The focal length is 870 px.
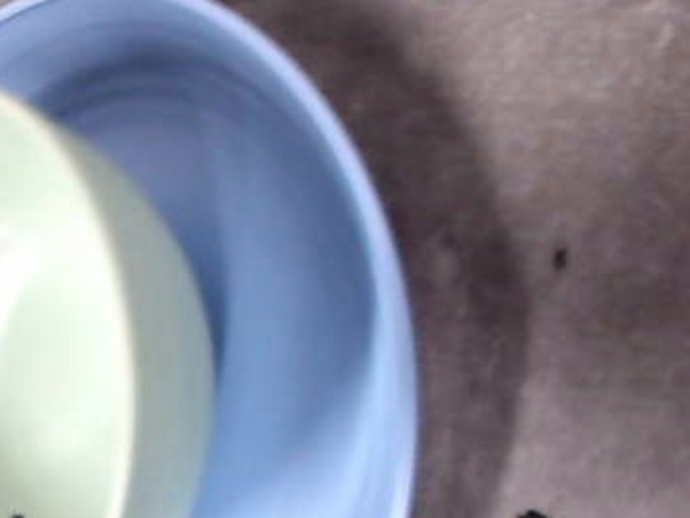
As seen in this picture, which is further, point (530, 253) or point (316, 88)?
point (316, 88)

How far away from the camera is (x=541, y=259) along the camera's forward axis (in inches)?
7.04

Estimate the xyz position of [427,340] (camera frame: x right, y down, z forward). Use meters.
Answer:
(0.018, 0.018, 0.189)

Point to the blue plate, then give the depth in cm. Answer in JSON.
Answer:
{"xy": [365, 451], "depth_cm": 18.4}

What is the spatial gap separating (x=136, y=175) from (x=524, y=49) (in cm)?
10.1

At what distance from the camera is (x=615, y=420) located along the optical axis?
169 millimetres

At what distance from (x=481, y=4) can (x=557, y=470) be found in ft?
0.32

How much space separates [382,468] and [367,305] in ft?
0.11

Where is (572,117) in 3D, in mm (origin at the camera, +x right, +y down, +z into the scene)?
(44, -27, 179)

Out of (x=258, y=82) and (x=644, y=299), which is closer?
(x=644, y=299)

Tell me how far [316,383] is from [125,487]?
0.194 ft

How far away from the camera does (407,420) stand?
16.0 cm

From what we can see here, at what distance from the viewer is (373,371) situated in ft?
0.60

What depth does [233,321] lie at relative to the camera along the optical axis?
0.678ft

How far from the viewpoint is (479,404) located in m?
0.18

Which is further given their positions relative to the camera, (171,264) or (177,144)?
(177,144)

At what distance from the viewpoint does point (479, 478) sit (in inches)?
7.10

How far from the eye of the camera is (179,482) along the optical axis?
16.8 centimetres
